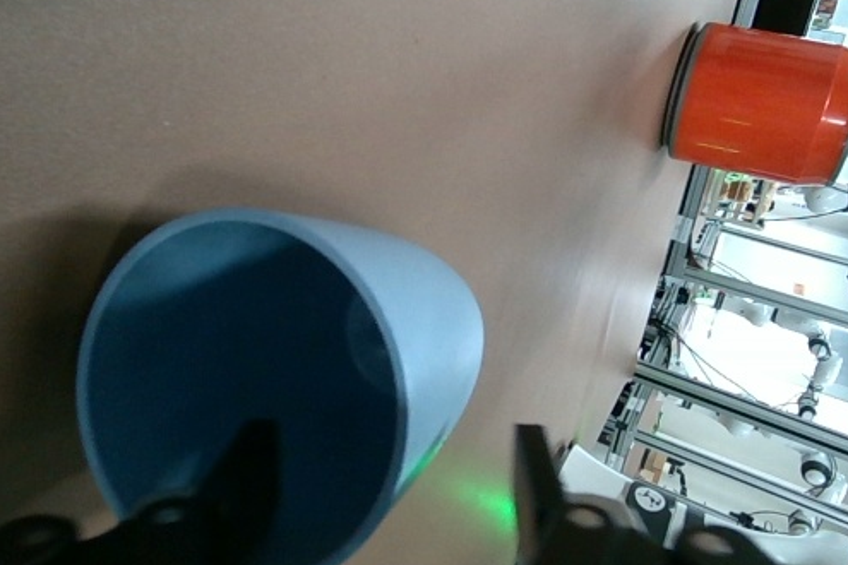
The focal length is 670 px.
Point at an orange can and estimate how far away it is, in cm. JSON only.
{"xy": [764, 105], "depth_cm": 77.8}
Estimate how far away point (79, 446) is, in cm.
15.5
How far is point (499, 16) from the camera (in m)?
0.30
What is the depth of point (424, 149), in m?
0.27
